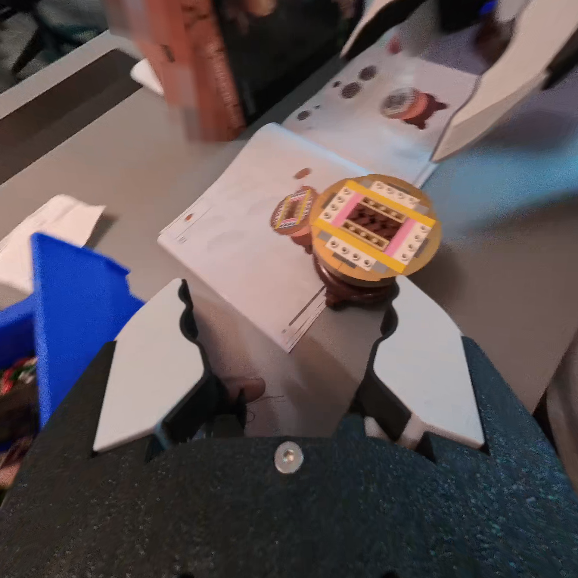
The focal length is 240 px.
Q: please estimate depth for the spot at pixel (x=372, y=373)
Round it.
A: 0.07 m
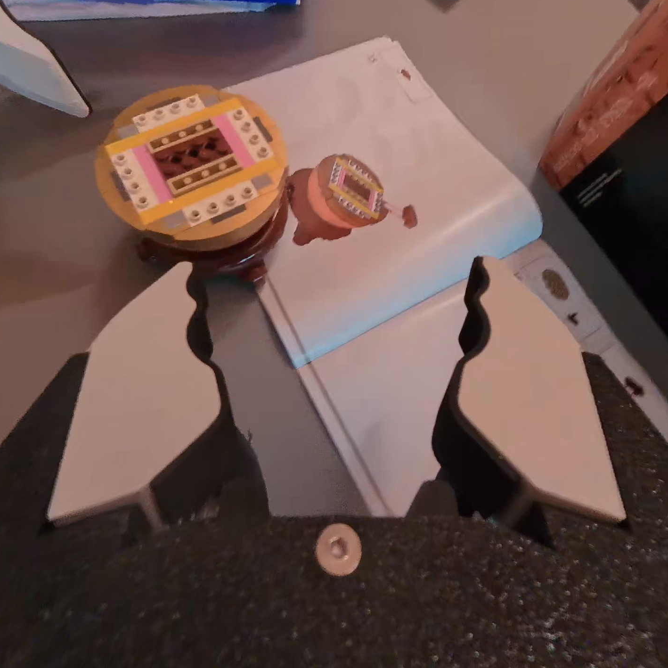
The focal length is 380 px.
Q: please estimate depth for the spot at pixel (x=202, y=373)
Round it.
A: 0.08 m
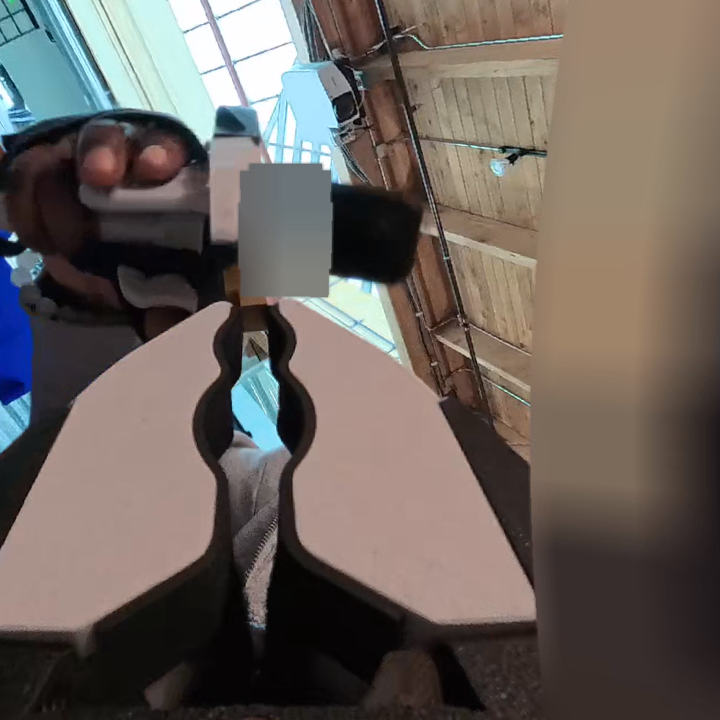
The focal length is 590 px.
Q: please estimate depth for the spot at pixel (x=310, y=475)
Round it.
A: 0.08 m
